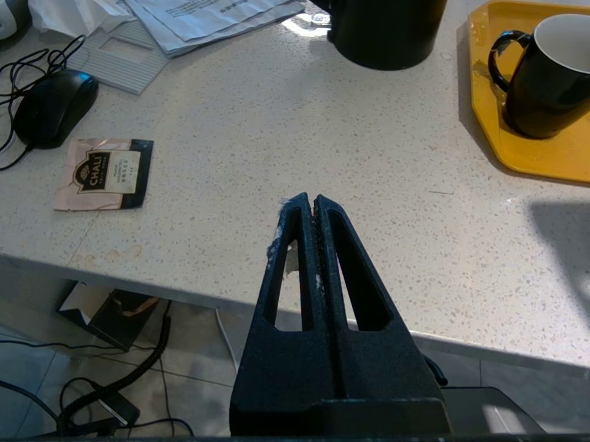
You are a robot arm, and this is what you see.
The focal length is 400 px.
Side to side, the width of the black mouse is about 6.7 cm.
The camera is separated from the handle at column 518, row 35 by 39.9 cm.
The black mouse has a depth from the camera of 45.3 cm.
